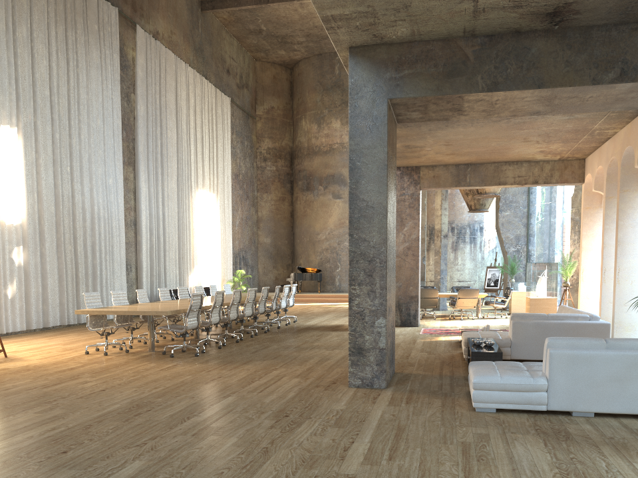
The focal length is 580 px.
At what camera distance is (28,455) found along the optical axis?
4.17 m

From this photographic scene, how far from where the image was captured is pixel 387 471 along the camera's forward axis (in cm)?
378

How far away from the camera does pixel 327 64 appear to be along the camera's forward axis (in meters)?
28.9

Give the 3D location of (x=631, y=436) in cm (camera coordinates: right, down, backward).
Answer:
(255, 161, -461)

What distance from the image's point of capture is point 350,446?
14.3 feet

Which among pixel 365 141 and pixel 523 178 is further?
pixel 523 178

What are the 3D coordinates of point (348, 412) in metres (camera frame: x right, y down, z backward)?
(0.28, 1.66, -5.45)

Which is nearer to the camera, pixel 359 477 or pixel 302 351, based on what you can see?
pixel 359 477

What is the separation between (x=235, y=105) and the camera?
26962 mm

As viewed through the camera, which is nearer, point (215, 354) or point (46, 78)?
point (215, 354)

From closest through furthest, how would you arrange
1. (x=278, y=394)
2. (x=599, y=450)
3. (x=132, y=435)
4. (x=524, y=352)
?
1. (x=599, y=450)
2. (x=132, y=435)
3. (x=278, y=394)
4. (x=524, y=352)

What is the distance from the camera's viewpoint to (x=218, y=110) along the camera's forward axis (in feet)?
80.5

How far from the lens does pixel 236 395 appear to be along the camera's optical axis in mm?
6230

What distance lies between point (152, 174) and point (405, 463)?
16285mm

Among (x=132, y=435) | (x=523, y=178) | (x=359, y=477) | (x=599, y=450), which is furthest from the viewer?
(x=523, y=178)

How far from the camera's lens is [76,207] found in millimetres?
14846

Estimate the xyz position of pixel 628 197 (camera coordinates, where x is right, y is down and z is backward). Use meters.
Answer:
(5.52, -0.73, -10.65)

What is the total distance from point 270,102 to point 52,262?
18.2 meters

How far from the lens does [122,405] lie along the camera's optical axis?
5.77 metres

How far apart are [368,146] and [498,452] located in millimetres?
3763

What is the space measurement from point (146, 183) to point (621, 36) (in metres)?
14.7

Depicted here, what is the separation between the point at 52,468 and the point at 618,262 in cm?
997

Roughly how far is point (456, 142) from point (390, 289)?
559cm
